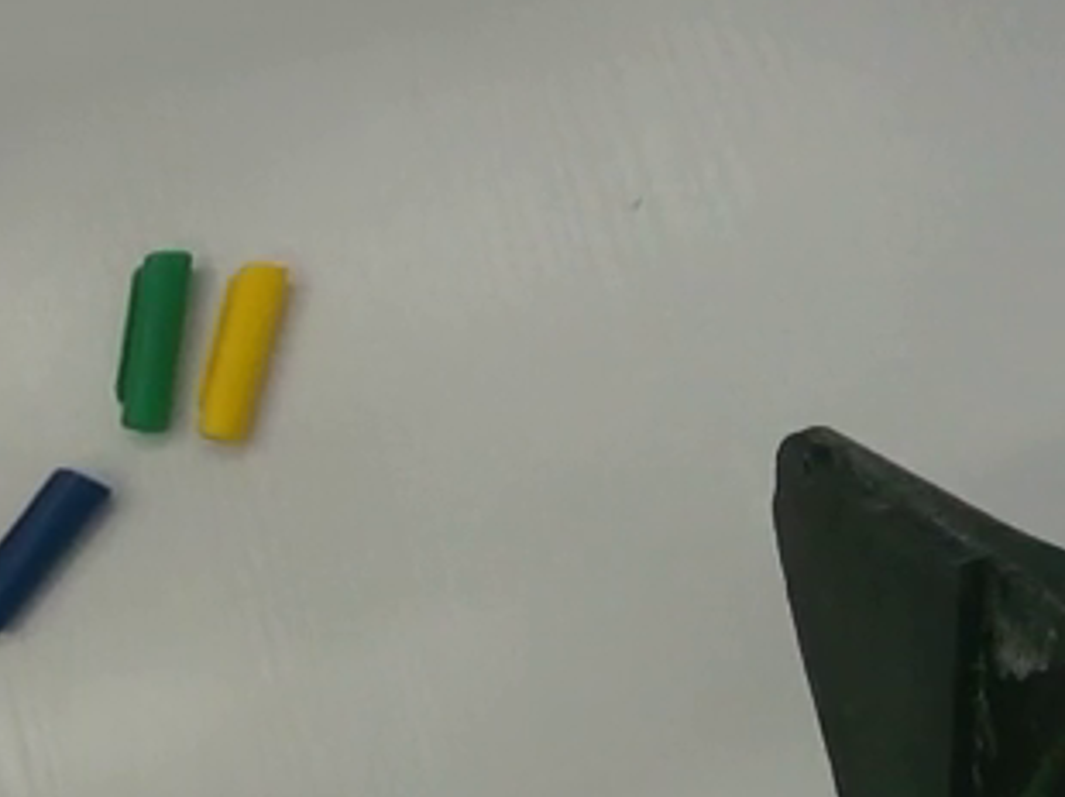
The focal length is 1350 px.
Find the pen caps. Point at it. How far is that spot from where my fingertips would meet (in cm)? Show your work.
Where the fingertips would meet: pixel (376, 464), depth: about 15.0 cm
Pen caps: pixel (156, 341), depth: about 31.1 cm
Forward = object depth - fingertip depth = 31.1 - 15.0 = 16.1 cm
Right of the fingertips: about -5.2 cm
Down from the fingertips: about -1.1 cm
Distance = sqrt(forward^2 + right^2 + down^2) = sqrt(16.1^2 + (-5.2)^2 + (-1.1)^2) = 17.0 cm
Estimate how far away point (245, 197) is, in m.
0.33
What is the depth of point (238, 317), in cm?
31.0
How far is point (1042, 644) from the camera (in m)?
0.09
